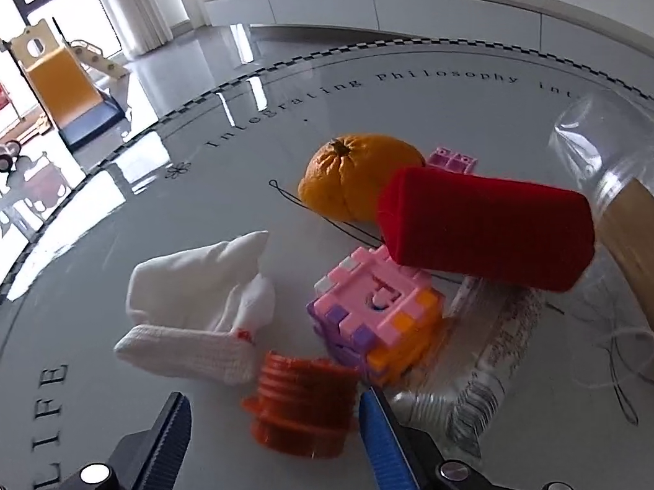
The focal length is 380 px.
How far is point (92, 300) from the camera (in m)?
0.233
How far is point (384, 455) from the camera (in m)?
0.091
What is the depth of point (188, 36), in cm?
269.0
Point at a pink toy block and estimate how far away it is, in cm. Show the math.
Location: (374, 313)
Edges: (322, 278), (428, 346)
Apparent span = √((428 - 322)² + (346 - 278)²) = 126 px
Actual span ≈ 4.7 cm
Depth = focal length × actual span / apparent span = 380 × 4.7 / 126 = 14.2 cm
